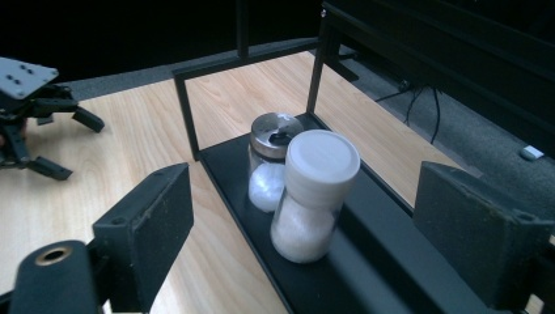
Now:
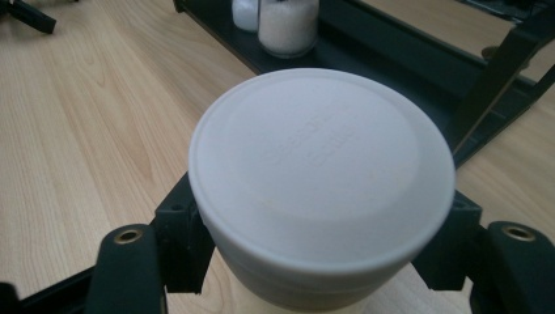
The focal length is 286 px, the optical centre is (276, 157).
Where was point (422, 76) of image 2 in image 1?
[437, 301]
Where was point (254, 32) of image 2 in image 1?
[270, 213]
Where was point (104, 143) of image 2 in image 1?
out of view
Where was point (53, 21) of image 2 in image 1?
[69, 173]
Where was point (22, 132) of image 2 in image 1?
out of view
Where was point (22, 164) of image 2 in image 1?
out of view
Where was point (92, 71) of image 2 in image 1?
hidden
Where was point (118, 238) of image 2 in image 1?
on the gripper
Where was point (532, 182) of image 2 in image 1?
out of view
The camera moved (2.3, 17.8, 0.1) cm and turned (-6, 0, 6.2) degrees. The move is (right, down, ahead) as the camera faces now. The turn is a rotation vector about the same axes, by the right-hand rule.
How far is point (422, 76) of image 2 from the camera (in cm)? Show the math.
Match in image 1: (437, 301)
Lens distortion: small
Corrected for the turn = (437, 301) rotated by (6, 0, -6.2) degrees = (443, 248)
Parallax in y = 248 − 76 = 172 px
Pixels from centre = 248 − 157 = 91 px
Depth = (focal length × move down − pixels from centre × move ahead) ÷ parallax = (286 × 17.8 − 91 × 0.1) ÷ 172 = (5090.8 − 9.1) ÷ 172 = 5081.7 ÷ 172 = 29.5 cm
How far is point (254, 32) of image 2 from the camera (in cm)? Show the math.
Match in image 1: (270, 213)
Lens distortion: small
Corrected for the turn = (270, 213) rotated by (6, 0, -6.2) degrees = (274, 183)
Parallax in y = 183 − 32 = 151 px
Pixels from centre = 183 − 157 = 26 px
Depth = (focal length × move down − pixels from centre × move ahead) ÷ parallax = (286 × 17.8 − 26 × 0.1) ÷ 151 = (5090.8 − 2.6) ÷ 151 = 5088.2 ÷ 151 = 33.7 cm
